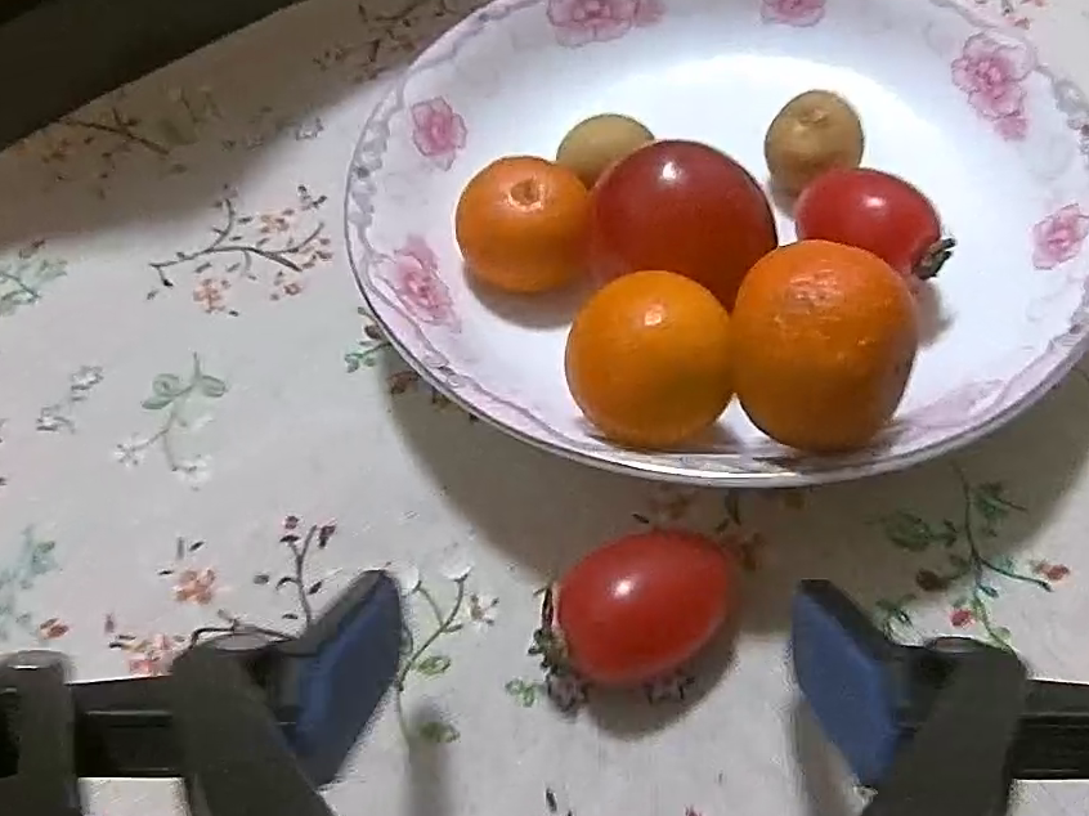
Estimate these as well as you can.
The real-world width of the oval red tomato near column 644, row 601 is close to 3.3 centimetres.
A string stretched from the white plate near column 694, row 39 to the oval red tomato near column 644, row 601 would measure 17.9 centimetres.
